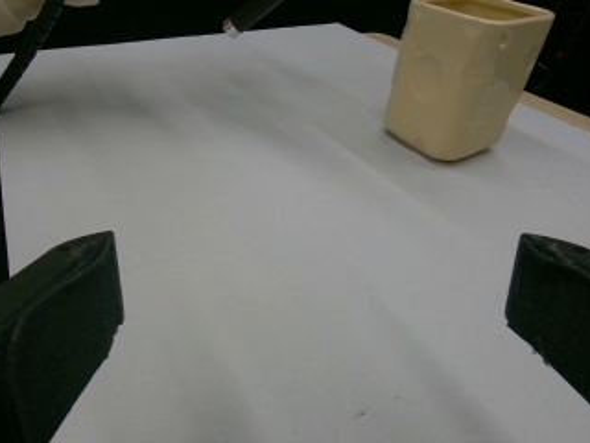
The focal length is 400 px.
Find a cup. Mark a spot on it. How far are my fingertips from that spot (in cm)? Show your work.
Where the fingertips would meet: pixel (311, 244), depth ≈ 11.2 cm
Cup: pixel (471, 41), depth ≈ 26.5 cm
Ahead = object depth − fingertip depth = 26.5 − 11.2 = 15.3 cm
Right of the fingertips ≈ 11.8 cm
Down from the fingertips ≈ -12.6 cm
Distance = √(ahead² + right² + down²) = √(15.3² + 11.8² + (-12.6)²) = 23.1 cm
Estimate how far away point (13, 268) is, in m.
0.217
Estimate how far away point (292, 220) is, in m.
0.262
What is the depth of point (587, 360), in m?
0.072
